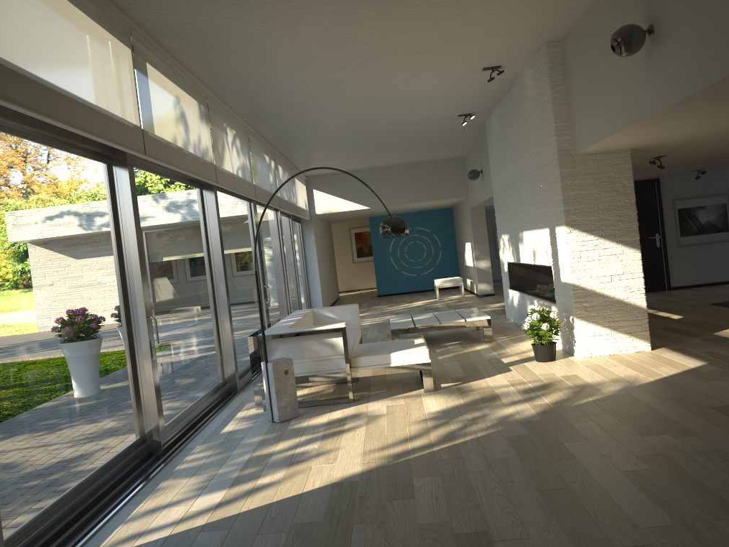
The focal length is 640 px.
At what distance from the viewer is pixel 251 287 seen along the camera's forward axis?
7.64m

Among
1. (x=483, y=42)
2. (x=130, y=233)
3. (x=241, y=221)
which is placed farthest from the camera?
(x=241, y=221)

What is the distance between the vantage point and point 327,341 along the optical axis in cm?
547

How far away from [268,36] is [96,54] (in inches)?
63.2

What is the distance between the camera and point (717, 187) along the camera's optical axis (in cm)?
1095

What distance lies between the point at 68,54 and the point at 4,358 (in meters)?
1.65

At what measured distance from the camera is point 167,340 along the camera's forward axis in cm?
493

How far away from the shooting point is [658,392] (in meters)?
4.63

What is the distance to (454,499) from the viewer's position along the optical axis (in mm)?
3136

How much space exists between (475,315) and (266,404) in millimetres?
3738

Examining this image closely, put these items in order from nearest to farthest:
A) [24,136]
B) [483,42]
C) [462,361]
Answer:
[24,136]
[483,42]
[462,361]

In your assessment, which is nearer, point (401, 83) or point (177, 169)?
point (177, 169)

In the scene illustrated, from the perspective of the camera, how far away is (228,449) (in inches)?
175

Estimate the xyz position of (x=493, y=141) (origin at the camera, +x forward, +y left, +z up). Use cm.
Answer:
(931, -188, 194)

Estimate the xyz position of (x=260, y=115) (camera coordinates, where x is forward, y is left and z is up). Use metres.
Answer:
(7.72, 1.27, 1.92)

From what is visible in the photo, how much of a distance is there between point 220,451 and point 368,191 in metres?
9.97

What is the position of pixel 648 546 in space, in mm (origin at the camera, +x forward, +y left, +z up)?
(2468, -1096, -1051)

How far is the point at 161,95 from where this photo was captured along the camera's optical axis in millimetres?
4935

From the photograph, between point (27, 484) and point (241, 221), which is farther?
point (241, 221)

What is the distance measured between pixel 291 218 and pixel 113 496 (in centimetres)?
848

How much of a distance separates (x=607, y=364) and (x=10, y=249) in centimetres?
481

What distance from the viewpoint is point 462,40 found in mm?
5727

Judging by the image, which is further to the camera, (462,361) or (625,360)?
(462,361)
